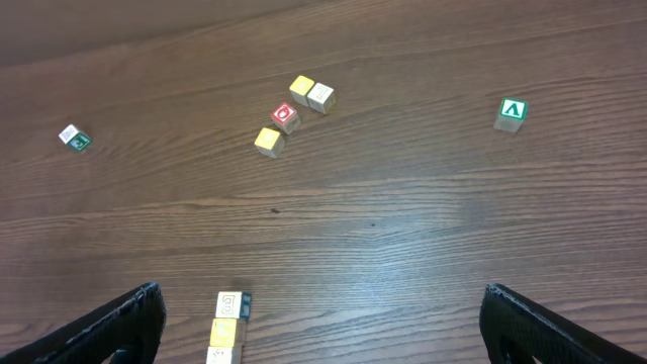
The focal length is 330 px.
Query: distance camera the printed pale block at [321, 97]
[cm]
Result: 48.4 centimeters
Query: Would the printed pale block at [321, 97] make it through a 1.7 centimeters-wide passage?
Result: no
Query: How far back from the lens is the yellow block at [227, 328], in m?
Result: 0.380 meters
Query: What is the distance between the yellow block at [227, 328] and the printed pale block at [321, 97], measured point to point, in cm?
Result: 33.0 centimeters
